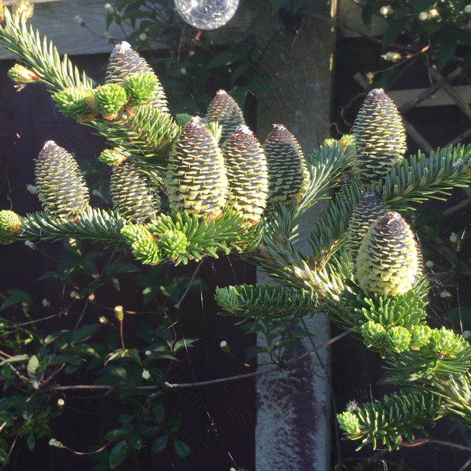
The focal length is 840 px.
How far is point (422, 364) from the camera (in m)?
0.500
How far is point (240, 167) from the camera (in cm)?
52.9
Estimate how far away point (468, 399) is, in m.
0.533
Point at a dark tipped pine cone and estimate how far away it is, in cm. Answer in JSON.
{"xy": [284, 166], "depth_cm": 57.3}
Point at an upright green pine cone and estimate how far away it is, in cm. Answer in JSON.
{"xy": [246, 174], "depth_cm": 52.8}
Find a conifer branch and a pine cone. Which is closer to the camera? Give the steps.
Conifer branch: at (75, 227), depth ~ 56.2 cm
Pine cone: at (196, 173), depth ~ 50.3 cm
Depths: 50.3 < 56.2
Answer: pine cone
